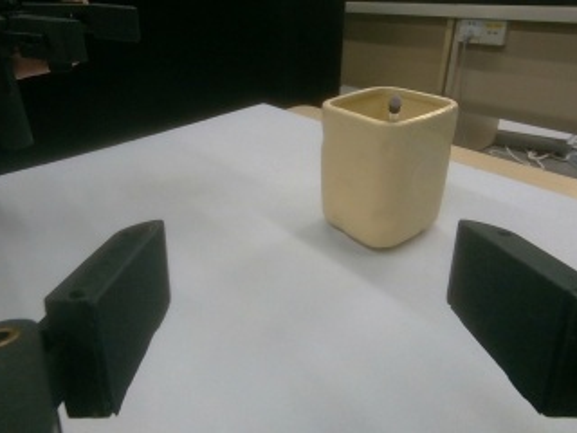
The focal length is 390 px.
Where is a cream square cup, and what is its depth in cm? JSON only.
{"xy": [384, 156], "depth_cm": 27.5}
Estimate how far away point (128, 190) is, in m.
0.44
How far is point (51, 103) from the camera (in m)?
0.84
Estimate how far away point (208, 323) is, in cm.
26.7
